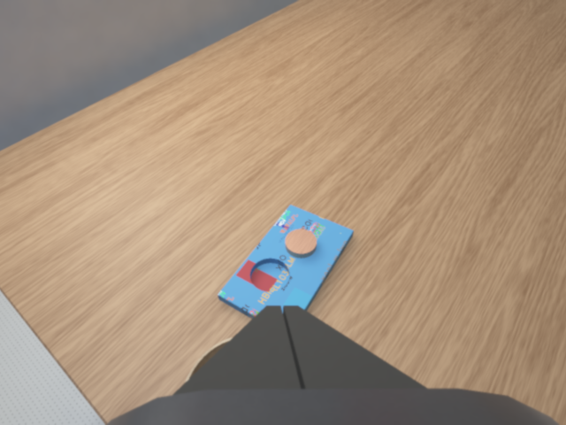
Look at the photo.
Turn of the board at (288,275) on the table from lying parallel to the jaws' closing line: 56 degrees
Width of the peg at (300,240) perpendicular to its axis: 3 cm
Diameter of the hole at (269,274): 4 cm
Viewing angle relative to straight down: 43 degrees
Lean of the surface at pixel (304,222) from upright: 90 degrees
